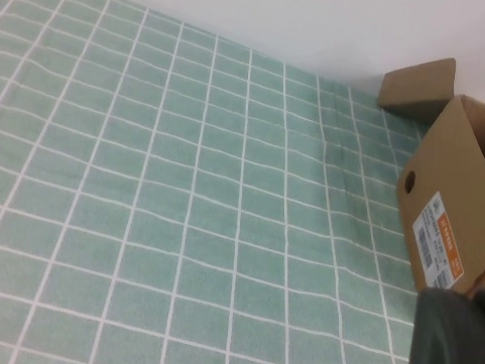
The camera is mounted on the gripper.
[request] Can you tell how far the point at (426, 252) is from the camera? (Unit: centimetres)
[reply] Maybe 57.1 cm.
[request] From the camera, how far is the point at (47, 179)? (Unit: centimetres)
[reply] Its depth is about 51.4 cm.
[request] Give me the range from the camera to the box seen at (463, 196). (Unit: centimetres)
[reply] Looks like 54.0 cm.
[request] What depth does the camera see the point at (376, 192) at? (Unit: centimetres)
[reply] Close to 66.3 cm.
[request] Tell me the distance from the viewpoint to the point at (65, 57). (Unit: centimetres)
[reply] I'd estimate 65.5 cm.
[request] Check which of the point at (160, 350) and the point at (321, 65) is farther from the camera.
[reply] Probably the point at (321, 65).
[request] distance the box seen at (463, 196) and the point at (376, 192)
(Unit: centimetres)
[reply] Somewhere around 13.2 cm.
